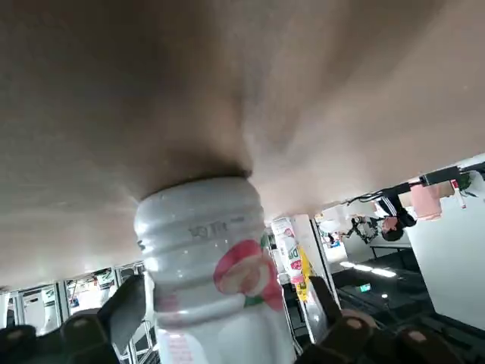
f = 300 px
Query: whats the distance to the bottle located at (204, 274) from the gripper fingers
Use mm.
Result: 41
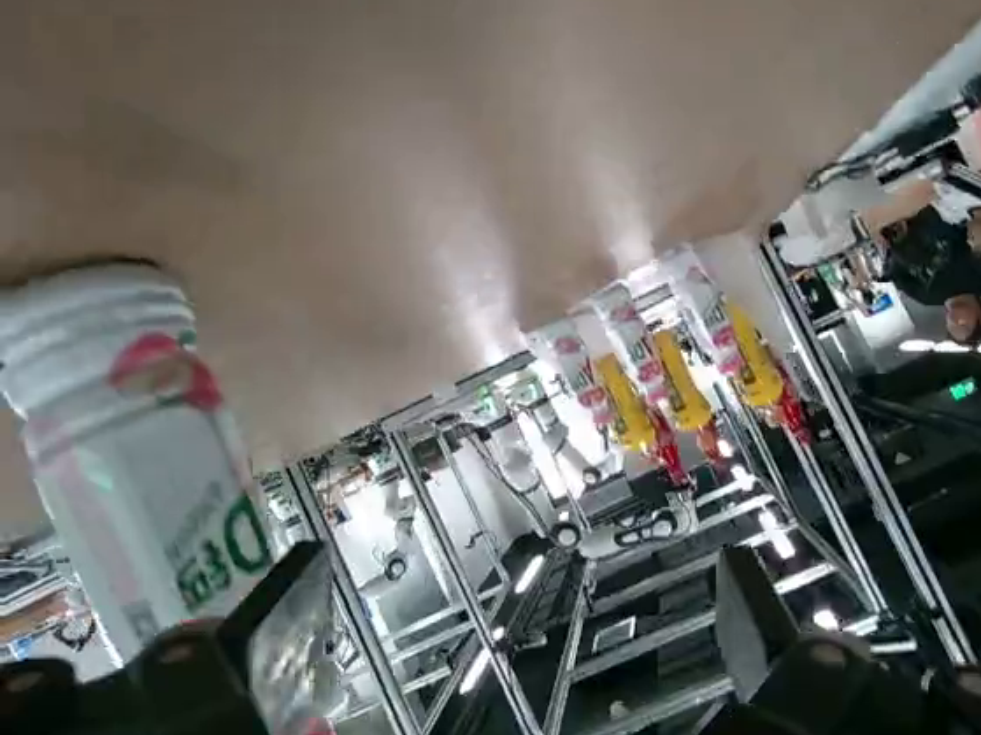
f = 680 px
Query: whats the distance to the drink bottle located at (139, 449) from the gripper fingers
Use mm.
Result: 152
